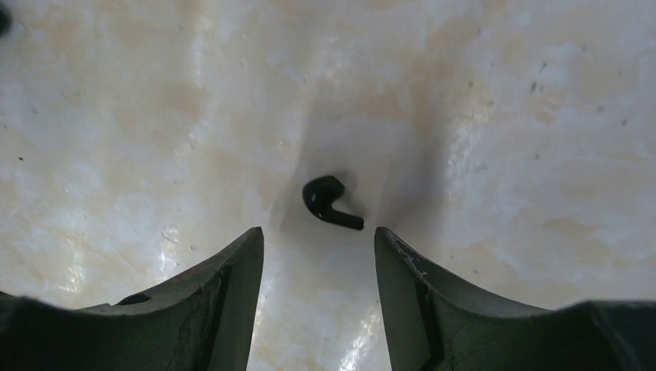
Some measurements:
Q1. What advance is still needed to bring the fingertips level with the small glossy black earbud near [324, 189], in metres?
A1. 0.015 m

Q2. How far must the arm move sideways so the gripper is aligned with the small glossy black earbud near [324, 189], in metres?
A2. 0.002 m to the right

